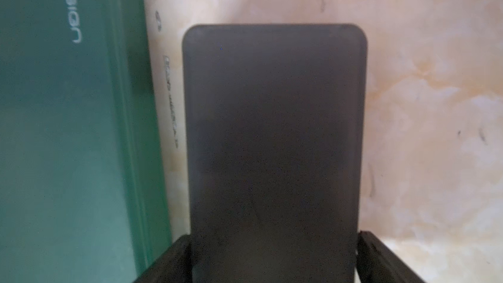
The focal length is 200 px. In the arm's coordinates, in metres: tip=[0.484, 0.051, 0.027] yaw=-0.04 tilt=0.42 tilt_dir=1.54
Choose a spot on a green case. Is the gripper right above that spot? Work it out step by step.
Green case: pixel (79, 231)
Going straight down, the gripper lands at: (283, 252)
Gap right in the image ≈ -0.086 m
Gap up in the image ≈ 0.014 m
Image right, in the arm's axes = (cos(yaw), sin(yaw)) = (cos(-0.04), sin(-0.04)) = (0.999, -0.040)
Image up, in the arm's axes = (-sin(yaw), cos(yaw)) = (0.040, 0.999)
Move = gap right * image right + gap up * image up = -0.086 * (0.999, -0.040) + 0.014 * (0.040, 0.999) = (-0.085, 0.017) m
Goal = tip + move = (0.484, 0.051) + (-0.085, 0.017) = (0.399, 0.068) m
Distance to move = sqrt((-0.085)^2 + 0.017^2) = 0.087 m
Lined up (within 0.02 m)? 0.087 >= 0.02, so no
